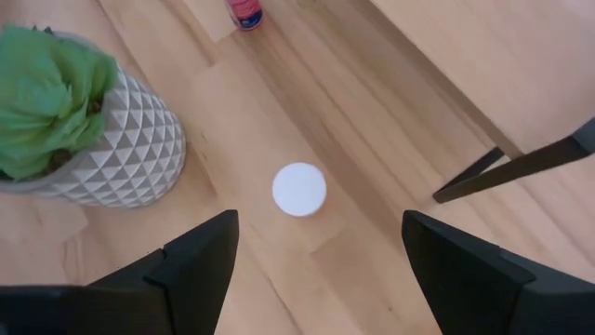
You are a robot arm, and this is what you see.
measured distance the white-capped bottle at (299, 189) to the shelf leg at (516, 162) ... 14.7 centimeters
nearer item, the potted plant at (79, 131) vs the white-capped bottle at (299, 189) ... The potted plant
nearest to cam (the shelf leg at (516, 162)|the spot at (68, 73)) ... The shelf leg at (516, 162)
how much farther the spot at (125, 18) is than the spot at (565, 267) ... 12.1 centimeters
Euclidean the potted plant at (79, 131)–the spot at (442, 92) ... 33.0 centimeters
estimated depth of the spot at (442, 92) ... 32.5 centimeters
